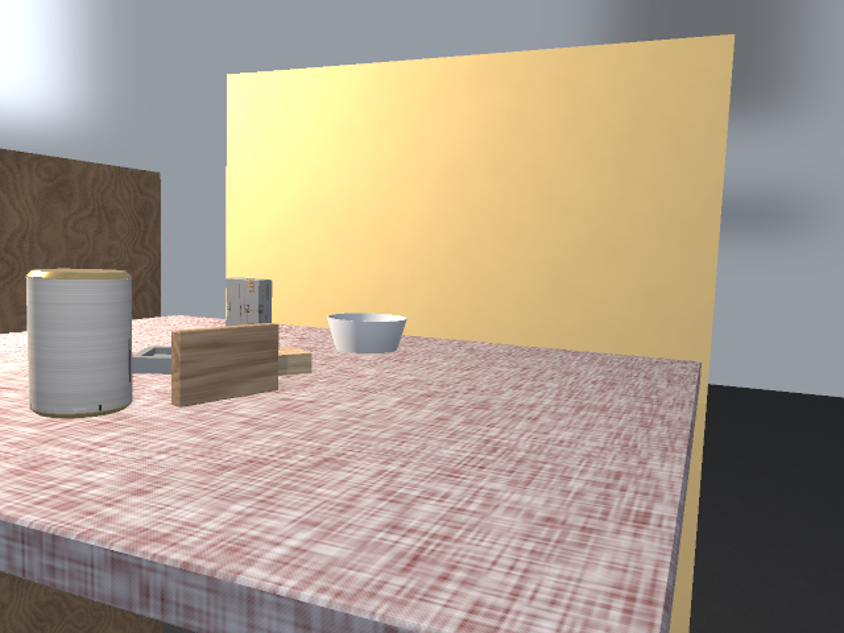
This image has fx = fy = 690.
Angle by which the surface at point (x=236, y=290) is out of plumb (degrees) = 0°
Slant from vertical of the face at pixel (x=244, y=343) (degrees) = 0°
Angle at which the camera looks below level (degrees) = 6°
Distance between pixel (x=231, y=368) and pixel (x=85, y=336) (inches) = 5 inches
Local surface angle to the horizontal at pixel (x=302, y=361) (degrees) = 90°
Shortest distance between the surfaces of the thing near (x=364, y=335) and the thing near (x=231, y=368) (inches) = 9 inches
